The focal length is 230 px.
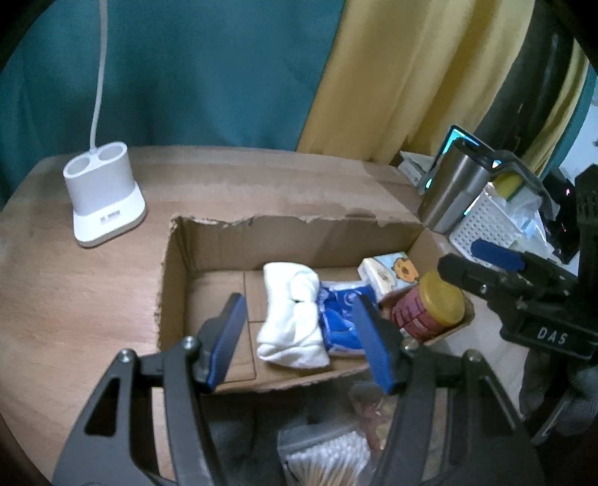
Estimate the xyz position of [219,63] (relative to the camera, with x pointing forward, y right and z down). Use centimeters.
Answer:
(25.0, -11.7, -26.7)

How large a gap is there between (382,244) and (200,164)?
29.1 cm

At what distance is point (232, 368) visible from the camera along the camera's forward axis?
0.154 m

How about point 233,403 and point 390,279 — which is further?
point 390,279

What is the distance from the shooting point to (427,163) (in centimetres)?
44.3

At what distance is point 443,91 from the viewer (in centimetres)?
36.9

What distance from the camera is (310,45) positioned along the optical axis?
0.254 meters

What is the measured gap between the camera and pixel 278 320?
6.38 inches

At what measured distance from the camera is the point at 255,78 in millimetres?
287

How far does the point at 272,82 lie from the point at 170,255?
1.017 ft

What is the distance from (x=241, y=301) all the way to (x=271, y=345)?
5.8cm

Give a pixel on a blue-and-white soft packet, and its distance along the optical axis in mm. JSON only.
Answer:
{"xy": [338, 318], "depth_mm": 189}

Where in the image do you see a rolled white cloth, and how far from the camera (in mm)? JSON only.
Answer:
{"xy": [292, 322], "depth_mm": 164}

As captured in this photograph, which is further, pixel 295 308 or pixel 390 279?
pixel 390 279

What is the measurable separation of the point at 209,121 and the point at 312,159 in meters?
0.204

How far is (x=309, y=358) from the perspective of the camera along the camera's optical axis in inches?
6.04

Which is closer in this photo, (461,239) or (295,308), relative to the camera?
(295,308)

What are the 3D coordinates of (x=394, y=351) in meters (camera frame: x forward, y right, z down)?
(0.073, 0.036, 0.041)

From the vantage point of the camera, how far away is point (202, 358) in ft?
0.227
